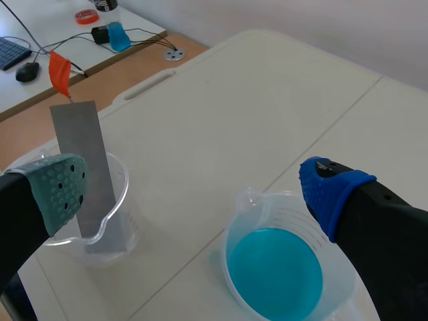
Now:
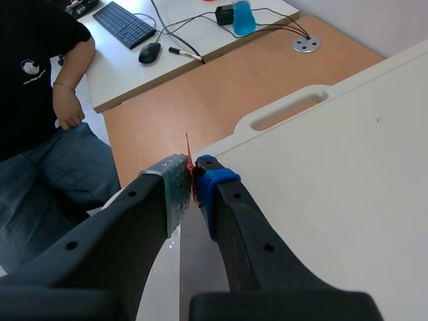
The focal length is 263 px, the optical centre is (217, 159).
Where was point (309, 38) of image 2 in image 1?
[176, 49]
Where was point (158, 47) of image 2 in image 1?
[37, 66]
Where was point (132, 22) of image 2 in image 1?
[1, 44]
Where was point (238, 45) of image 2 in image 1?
[117, 59]
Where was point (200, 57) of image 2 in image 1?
[82, 72]
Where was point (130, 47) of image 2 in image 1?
[4, 68]
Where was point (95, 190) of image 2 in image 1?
out of view
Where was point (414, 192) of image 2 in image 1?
[229, 116]
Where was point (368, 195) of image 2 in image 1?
[203, 123]
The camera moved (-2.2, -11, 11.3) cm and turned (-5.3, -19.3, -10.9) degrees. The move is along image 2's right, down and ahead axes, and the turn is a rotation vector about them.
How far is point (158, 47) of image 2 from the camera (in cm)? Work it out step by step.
Same point in image 1: (37, 66)
Lens distortion: too large to triangulate
Depth by eye ~ 84.0 cm
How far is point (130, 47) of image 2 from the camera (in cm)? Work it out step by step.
Same point in image 1: (4, 68)
Lens distortion: too large to triangulate
Depth by eye ~ 89.5 cm
